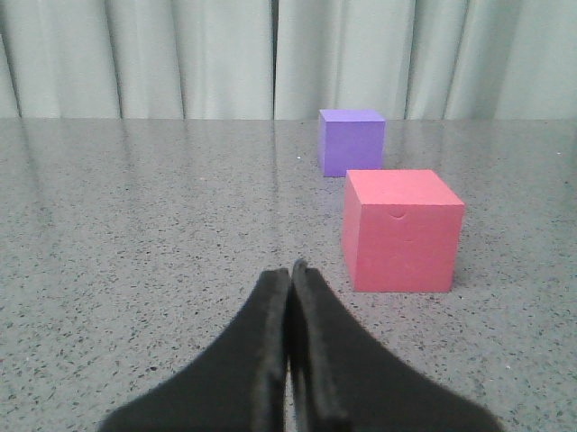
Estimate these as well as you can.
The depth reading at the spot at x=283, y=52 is 65cm.
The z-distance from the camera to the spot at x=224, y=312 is 26cm.
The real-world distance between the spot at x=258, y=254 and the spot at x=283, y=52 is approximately 42cm.
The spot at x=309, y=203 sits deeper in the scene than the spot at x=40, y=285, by 12cm.
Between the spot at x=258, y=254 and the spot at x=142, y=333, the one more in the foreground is the spot at x=142, y=333.
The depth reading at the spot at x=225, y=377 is 6cm.
